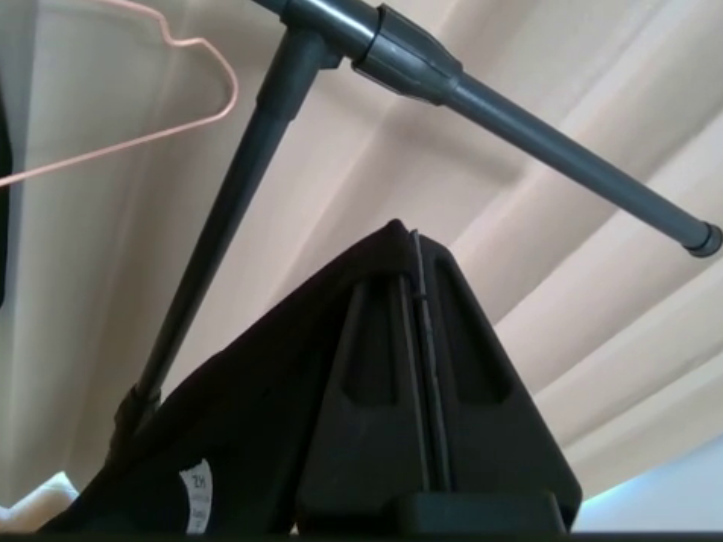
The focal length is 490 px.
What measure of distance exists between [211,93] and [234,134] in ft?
0.154

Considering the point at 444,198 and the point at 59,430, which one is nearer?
the point at 444,198

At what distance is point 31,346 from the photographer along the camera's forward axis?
2.222 ft

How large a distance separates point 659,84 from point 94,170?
1.949ft

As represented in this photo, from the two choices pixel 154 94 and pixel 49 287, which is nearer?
pixel 154 94

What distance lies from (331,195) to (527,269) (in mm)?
270

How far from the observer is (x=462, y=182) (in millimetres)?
541

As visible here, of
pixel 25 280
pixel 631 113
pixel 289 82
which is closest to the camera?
pixel 289 82

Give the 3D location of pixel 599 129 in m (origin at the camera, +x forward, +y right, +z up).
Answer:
(0.523, 0.257, 0.152)

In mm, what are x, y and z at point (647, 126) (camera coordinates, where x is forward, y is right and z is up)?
(517, 307, 154)

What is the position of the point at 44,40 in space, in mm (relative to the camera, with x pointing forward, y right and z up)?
(406, -260, 190)

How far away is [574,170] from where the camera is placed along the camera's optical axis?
29.8cm

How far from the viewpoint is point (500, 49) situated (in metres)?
0.470

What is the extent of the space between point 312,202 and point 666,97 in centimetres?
40.8

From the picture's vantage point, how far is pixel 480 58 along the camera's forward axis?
0.481 m

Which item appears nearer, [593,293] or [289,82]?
[289,82]

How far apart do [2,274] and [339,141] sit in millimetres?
429

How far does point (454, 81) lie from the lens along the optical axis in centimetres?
25.7

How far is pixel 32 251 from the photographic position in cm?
55.9

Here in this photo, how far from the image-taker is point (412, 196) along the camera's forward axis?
1.888 ft

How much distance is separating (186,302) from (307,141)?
243 millimetres

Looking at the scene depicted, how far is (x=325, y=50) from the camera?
247 millimetres

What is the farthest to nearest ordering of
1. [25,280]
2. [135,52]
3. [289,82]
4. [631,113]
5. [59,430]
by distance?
[59,430]
[25,280]
[631,113]
[135,52]
[289,82]
